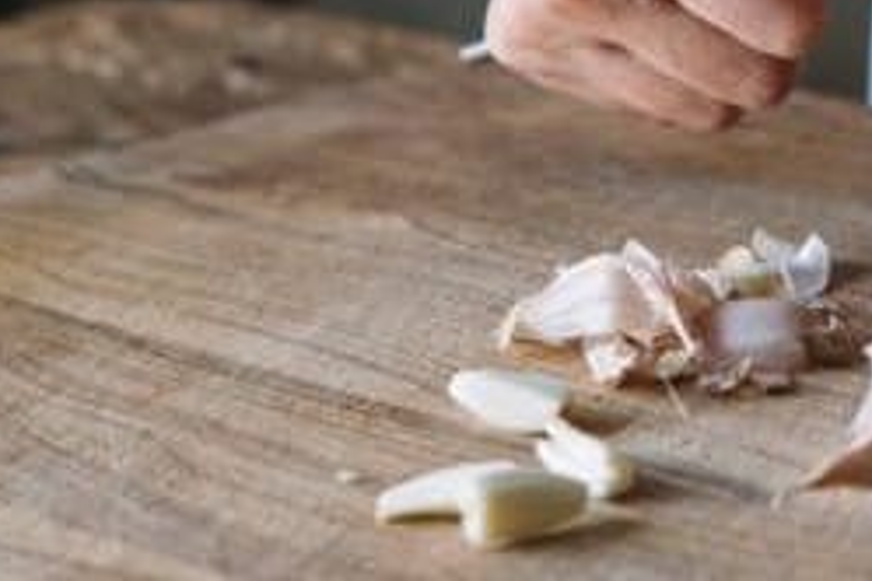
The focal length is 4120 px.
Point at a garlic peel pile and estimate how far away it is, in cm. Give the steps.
Location: (681, 313)
Opposite edges: (502, 327), (821, 295)
Apparent size = √((821 − 502)² + (327 − 295)²) = 321 px
True size ≈ 7.0 cm
Distance = focal length × true size / apparent size = 4120 × 7.0 / 321 = 89.8 cm
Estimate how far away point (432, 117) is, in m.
1.06
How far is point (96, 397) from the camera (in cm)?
88.0
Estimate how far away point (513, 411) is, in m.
0.86
